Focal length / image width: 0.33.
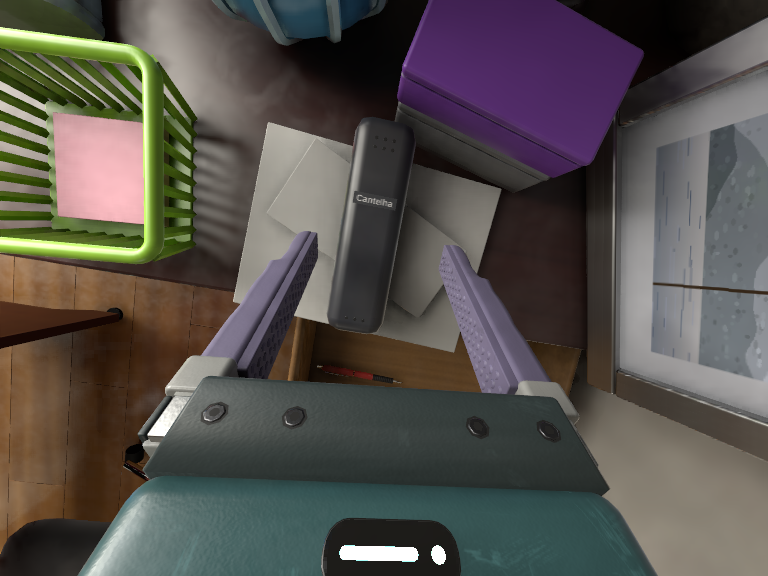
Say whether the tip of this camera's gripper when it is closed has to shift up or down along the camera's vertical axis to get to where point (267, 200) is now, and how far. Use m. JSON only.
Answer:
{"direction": "up", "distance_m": 0.050}

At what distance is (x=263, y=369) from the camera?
0.285ft

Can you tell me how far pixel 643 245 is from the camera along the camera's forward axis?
0.711 ft

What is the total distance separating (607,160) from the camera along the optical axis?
0.227m

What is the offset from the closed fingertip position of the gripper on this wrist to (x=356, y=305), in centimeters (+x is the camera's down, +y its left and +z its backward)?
(3.5, 1.8, -3.6)

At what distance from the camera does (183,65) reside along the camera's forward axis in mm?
221

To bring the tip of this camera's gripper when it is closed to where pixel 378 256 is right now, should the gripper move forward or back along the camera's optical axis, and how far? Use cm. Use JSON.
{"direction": "forward", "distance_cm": 3.2}

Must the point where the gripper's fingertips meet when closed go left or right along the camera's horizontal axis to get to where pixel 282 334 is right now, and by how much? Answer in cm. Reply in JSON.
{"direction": "left", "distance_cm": 3.6}

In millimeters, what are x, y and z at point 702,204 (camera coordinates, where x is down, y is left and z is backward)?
(-54, -208, -182)

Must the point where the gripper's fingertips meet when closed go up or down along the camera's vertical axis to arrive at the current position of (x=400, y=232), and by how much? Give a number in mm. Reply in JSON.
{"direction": "up", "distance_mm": 23}

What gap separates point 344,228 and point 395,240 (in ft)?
0.123

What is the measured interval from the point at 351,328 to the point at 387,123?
14.5cm

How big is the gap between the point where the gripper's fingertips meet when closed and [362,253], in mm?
34

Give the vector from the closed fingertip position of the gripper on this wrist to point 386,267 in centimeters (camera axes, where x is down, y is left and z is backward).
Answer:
(0.7, -0.4, -3.6)

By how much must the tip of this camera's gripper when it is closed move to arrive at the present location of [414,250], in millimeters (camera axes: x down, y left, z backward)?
(-9, -27, -63)

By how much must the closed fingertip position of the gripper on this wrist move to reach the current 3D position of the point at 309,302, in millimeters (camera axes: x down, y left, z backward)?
(34, 62, -75)

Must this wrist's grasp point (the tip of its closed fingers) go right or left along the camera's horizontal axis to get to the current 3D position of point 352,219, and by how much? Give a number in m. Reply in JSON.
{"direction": "left", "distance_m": 0.020}

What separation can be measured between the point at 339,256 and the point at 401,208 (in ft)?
0.184

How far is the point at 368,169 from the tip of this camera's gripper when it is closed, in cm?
6.4

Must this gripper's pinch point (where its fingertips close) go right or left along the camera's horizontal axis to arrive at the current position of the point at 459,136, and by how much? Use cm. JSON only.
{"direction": "right", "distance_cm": 5.4}
